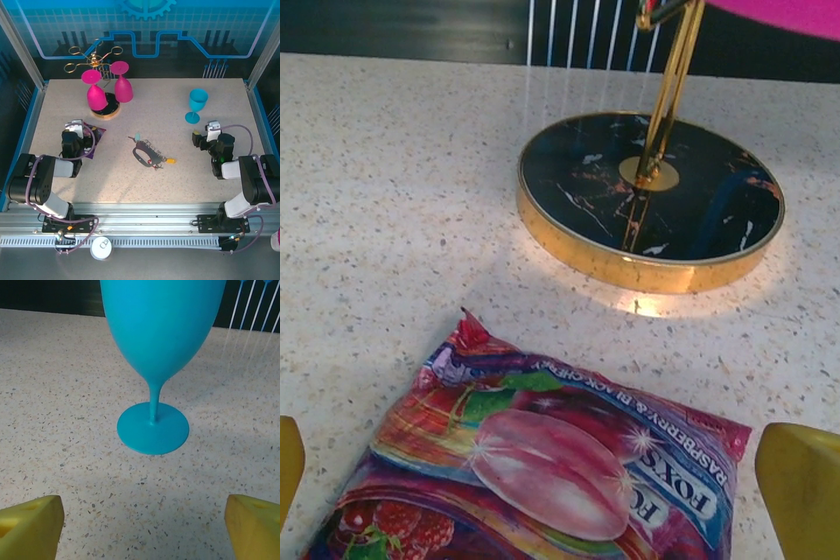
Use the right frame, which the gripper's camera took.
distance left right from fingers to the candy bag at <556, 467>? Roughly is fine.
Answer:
Right by 9 mm.
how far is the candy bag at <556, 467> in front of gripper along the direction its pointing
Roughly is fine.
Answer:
30 mm.
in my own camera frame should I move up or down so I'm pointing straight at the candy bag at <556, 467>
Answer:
Down.
